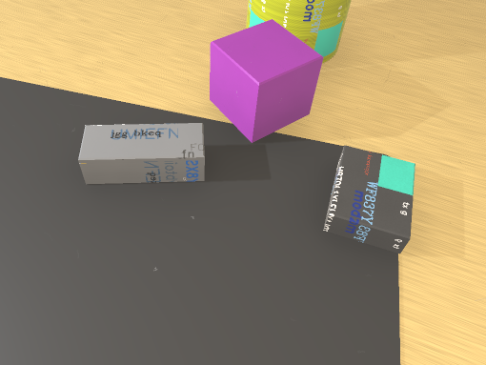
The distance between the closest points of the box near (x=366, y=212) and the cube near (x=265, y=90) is 41 millimetres.
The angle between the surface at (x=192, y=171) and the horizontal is 90 degrees.
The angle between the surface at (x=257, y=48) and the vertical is 90 degrees.
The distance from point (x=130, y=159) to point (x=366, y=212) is 128 millimetres.
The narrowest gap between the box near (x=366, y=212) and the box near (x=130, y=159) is 71 millimetres.
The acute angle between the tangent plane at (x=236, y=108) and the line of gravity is 0 degrees.
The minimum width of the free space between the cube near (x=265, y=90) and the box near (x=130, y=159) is 28 millimetres.
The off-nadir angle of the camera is 38 degrees.
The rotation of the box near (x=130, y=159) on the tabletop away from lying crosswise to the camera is 5 degrees.
